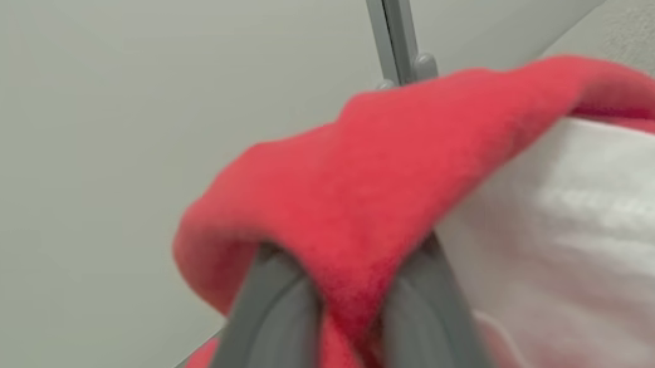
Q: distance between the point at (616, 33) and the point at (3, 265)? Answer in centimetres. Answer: 58.9cm
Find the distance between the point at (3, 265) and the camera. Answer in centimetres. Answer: 57.1cm
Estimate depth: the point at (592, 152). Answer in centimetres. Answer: 9.8cm
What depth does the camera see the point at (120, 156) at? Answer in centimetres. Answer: 60.3cm
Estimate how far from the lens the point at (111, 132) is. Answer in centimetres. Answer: 59.0cm
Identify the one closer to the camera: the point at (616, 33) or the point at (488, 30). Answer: The point at (616, 33)
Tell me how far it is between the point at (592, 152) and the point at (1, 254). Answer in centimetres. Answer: 57.7cm
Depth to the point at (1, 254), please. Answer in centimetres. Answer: 56.6cm
